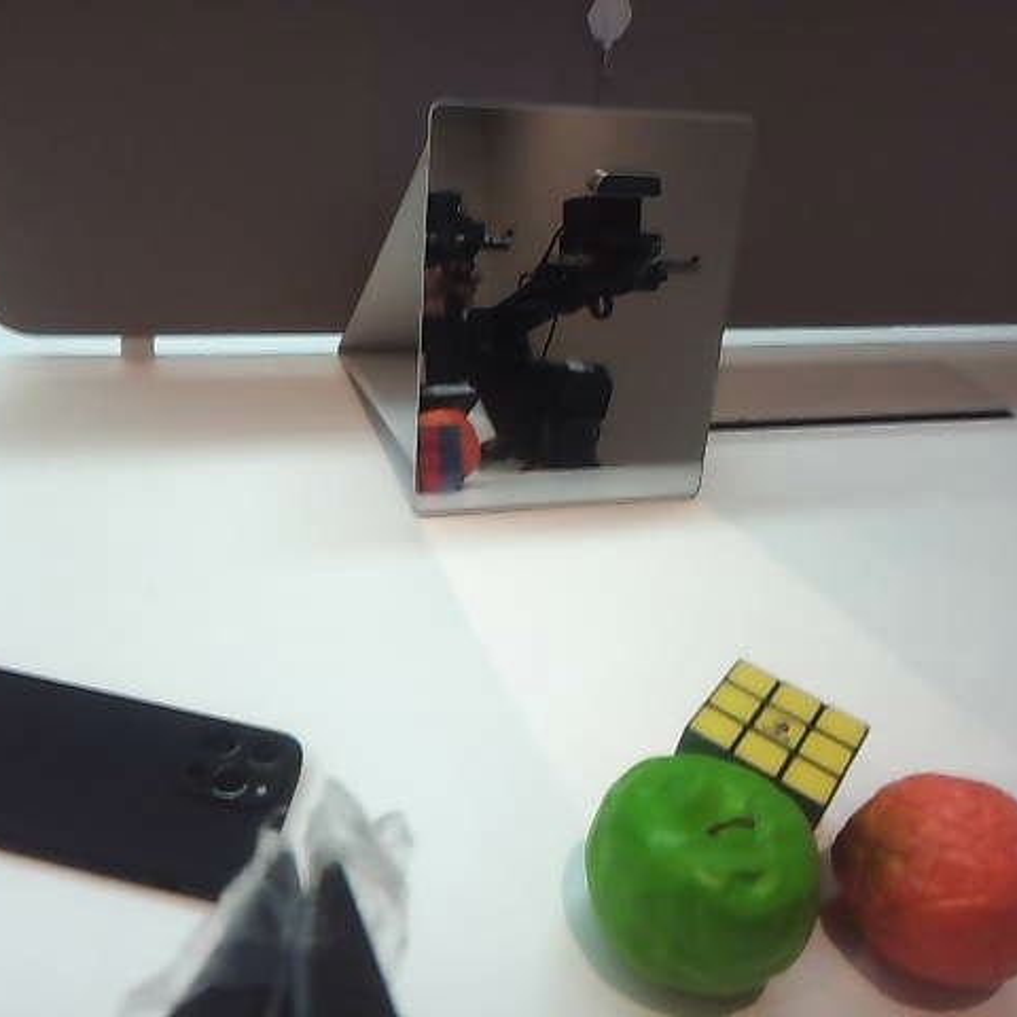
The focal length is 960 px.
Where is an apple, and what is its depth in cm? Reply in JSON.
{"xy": [702, 852], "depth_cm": 31.8}
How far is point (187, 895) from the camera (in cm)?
36.0
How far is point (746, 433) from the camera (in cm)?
71.2
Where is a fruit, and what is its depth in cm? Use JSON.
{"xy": [946, 869], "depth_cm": 33.5}
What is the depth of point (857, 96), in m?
0.720
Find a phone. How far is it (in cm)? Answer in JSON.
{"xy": [98, 782], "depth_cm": 38.8}
